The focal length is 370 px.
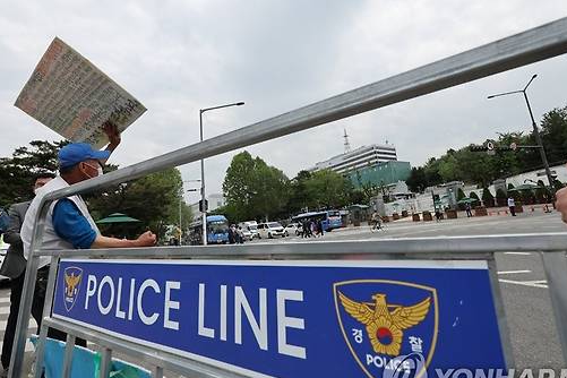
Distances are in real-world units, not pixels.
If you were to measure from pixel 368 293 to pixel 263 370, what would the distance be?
0.36 metres

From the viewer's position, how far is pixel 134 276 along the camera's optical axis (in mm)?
1364

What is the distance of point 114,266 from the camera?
4.79 feet

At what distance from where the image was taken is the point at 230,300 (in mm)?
1035

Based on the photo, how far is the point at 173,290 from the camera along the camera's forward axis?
1.20 m

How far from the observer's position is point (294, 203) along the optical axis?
67228 mm

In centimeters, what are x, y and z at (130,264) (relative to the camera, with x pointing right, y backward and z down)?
(-56, -139, 28)

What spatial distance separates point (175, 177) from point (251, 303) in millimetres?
47517

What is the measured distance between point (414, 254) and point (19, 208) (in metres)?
4.22

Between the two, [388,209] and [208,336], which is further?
[388,209]

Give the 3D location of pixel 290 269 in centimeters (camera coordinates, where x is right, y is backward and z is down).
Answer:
(2, -91, 19)

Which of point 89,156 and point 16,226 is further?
point 16,226

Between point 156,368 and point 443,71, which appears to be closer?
point 443,71

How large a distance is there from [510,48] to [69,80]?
8.27 ft

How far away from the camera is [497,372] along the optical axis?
63cm

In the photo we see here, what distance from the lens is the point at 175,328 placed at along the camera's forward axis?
1166 millimetres

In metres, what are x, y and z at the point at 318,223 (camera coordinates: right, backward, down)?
(3.15, -33.60, 3.06)

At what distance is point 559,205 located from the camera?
941mm

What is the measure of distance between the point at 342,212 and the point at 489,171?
1716 cm

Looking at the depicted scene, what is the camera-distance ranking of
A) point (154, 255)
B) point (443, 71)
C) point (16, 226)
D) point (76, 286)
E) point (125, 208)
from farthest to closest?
point (125, 208) → point (16, 226) → point (76, 286) → point (154, 255) → point (443, 71)

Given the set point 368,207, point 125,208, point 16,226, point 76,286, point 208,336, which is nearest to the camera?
point 208,336

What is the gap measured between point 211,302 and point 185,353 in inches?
7.4

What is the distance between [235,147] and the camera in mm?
1122
